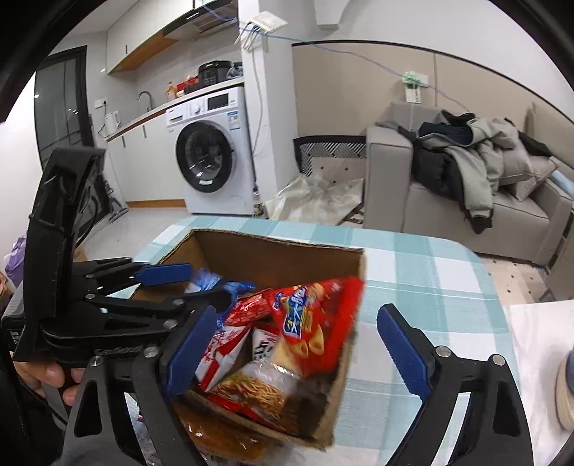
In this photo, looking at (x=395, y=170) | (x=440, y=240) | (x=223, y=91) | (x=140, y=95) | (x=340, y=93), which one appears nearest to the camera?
(x=440, y=240)

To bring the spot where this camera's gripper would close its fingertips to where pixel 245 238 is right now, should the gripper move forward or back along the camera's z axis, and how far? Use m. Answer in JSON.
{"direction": "forward", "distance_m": 0.091}

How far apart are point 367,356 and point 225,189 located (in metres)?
1.362

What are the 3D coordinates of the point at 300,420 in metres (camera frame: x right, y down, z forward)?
(0.002, 0.139, 0.137)

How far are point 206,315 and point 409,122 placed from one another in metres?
1.554

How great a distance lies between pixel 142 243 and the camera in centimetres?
133.7

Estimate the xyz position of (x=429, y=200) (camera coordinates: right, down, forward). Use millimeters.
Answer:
(572, -208, 823)

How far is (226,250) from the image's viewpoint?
24.2cm

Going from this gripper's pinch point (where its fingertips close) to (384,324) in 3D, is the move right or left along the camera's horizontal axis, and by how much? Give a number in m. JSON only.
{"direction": "right", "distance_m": 0.041}

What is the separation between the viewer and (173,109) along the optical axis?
42.35 inches

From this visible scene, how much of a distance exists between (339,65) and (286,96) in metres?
0.481

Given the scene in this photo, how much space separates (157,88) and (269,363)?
2.651 meters

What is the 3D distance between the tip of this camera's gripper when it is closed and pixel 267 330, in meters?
0.086

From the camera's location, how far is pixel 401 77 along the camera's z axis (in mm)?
1058

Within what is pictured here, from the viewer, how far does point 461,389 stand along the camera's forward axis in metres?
0.047

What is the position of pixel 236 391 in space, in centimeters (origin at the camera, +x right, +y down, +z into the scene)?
(-4.9, 11.4, 14.2)

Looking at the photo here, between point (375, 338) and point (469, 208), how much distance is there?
820 mm

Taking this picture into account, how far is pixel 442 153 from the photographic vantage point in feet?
2.520

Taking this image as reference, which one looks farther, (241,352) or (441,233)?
(441,233)

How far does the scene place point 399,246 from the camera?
0.352 m

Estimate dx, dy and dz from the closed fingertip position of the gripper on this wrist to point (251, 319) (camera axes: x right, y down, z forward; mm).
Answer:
(-47, 33, 76)

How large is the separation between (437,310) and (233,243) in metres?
0.265

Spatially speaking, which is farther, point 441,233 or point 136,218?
point 136,218

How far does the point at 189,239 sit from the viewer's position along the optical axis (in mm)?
234

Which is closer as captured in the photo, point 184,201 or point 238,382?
point 238,382

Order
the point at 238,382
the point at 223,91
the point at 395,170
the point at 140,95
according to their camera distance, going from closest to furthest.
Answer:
the point at 238,382 → the point at 395,170 → the point at 223,91 → the point at 140,95

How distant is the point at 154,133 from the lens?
1.300 meters
